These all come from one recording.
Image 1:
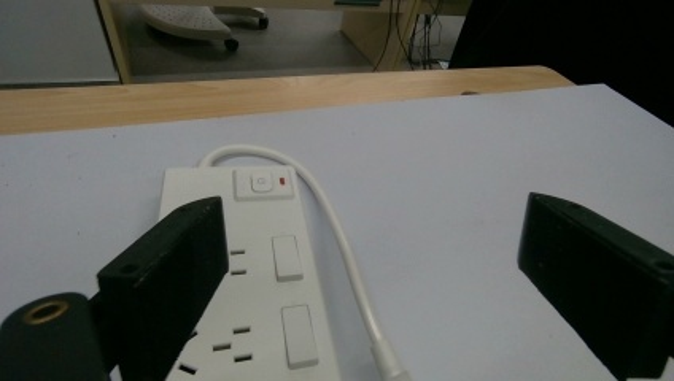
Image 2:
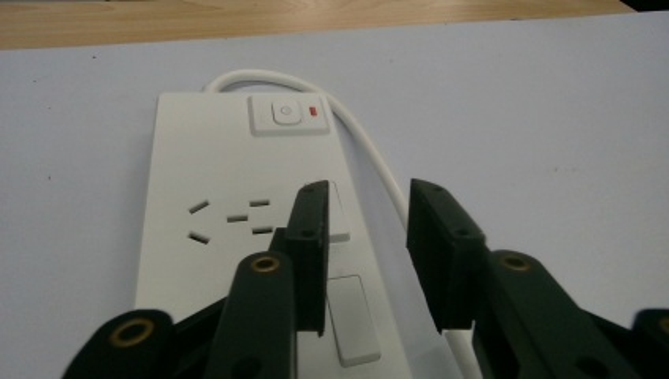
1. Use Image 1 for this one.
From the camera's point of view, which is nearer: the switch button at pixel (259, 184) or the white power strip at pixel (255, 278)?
white power strip
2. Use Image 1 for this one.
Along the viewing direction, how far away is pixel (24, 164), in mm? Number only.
234
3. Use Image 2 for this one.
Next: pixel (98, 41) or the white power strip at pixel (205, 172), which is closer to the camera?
white power strip at pixel (205, 172)
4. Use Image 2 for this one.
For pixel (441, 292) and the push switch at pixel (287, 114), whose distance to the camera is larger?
push switch at pixel (287, 114)
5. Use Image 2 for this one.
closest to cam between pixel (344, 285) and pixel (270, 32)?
pixel (344, 285)
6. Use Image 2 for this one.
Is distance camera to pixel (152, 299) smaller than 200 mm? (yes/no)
Yes.
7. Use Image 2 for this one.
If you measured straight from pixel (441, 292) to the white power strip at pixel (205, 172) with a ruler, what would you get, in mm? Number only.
106
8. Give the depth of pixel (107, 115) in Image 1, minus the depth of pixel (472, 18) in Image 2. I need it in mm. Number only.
-70
